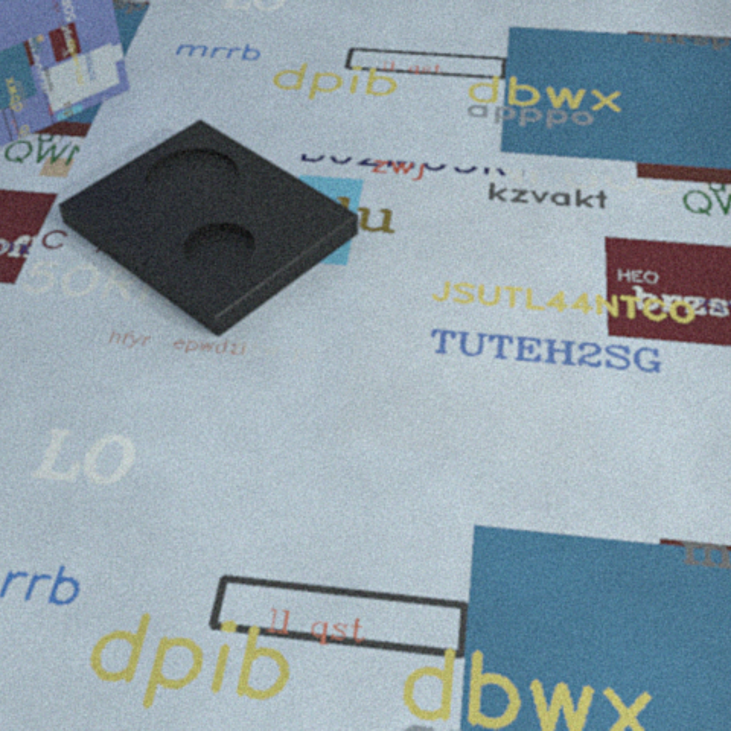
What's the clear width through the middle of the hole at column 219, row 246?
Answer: About 3 cm.
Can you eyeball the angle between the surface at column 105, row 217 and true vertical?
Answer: About 90°.
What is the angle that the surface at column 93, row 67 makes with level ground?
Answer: About 90°.
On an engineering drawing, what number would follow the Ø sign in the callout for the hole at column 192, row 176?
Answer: About 4 cm.
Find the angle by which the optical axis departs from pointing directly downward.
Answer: About 41°.
